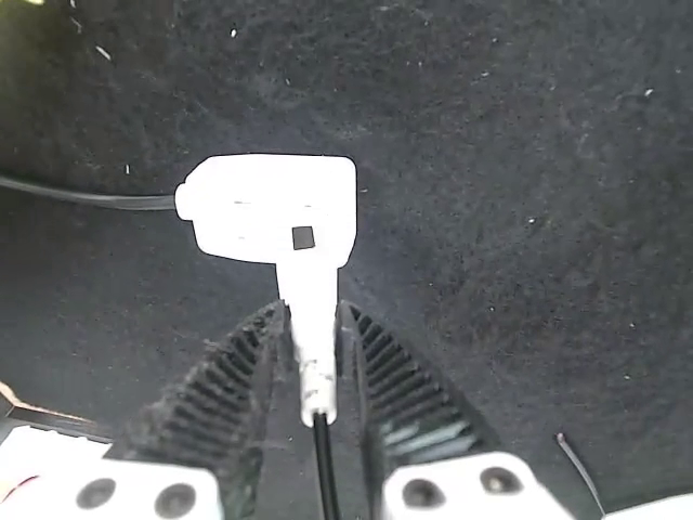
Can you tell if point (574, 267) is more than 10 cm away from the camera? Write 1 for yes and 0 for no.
1
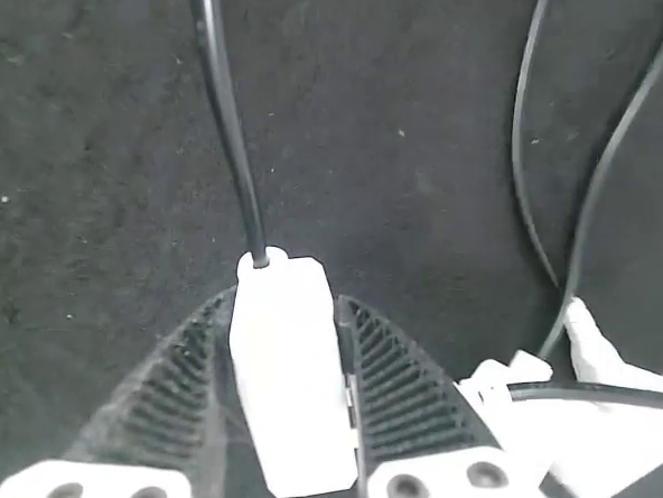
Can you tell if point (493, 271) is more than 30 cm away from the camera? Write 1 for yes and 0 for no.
0
